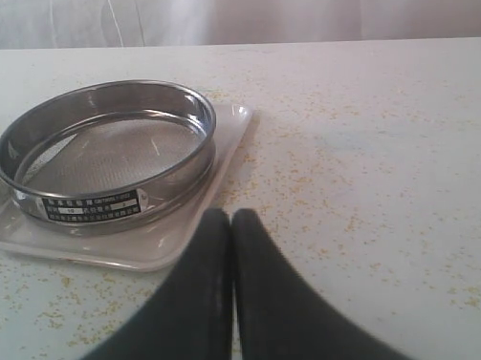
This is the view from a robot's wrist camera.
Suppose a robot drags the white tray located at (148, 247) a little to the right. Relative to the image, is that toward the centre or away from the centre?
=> toward the centre
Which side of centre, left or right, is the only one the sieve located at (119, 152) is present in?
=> left
